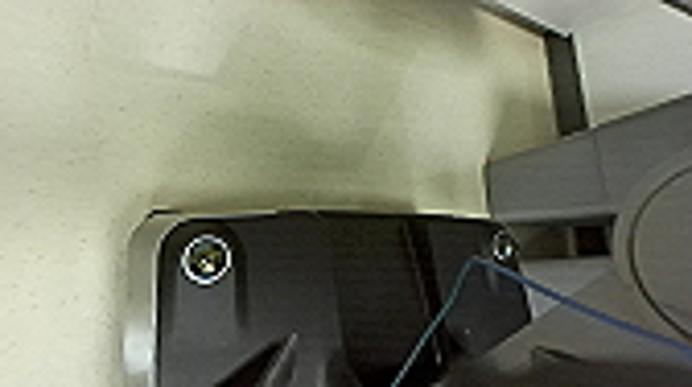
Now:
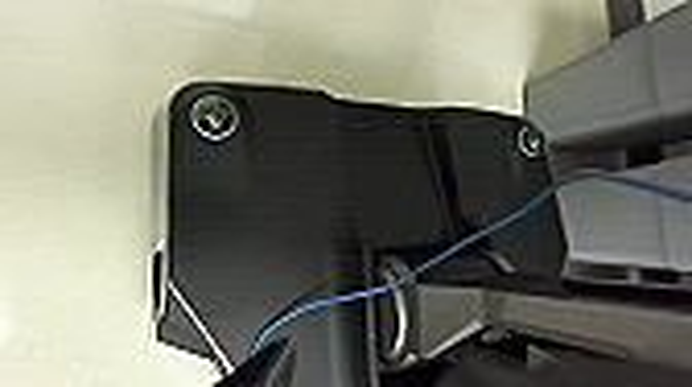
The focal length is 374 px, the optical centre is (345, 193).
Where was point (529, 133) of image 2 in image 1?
[503, 238]
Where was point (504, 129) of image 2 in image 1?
[480, 234]
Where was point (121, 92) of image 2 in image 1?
[87, 191]
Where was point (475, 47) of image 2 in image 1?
[442, 129]
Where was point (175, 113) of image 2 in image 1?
[164, 260]
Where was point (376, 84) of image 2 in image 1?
[352, 169]
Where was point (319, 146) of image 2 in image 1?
[311, 277]
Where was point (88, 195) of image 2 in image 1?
[43, 310]
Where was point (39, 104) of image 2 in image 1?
out of view
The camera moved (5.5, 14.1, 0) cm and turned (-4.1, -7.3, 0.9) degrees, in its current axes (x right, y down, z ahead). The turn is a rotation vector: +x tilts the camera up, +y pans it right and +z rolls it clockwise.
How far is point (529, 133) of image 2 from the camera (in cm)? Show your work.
In image 1: (503, 238)
Lens distortion: small
Without the rotation = (503, 238) rotated by (4.1, 7.3, -0.9) degrees = (562, 210)
Shift in y = 210 - 133 = 77 px
Pixels from centre = 210 - 193 = 17 px
Depth = (focal length * move down - pixels from centre * move ahead) / shift = (374 * 14.1 - 17 * 0) / 77 = (5273.4 - 0) / 77 = 5273.4 / 77 = 68.5 cm
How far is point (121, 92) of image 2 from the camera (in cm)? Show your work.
In image 1: (87, 191)
Lens distortion: small
Without the rotation = (87, 191) rotated by (4.1, 7.3, -0.9) degrees = (151, 169)
Shift in y = 169 - 92 = 77 px
Pixels from centre = 169 - 193 = -24 px
Depth = (focal length * move down - pixels from centre * move ahead) / shift = (374 * 14.1 - (-24) * 0) / 77 = (5273.4 - 0) / 77 = 5273.4 / 77 = 68.5 cm
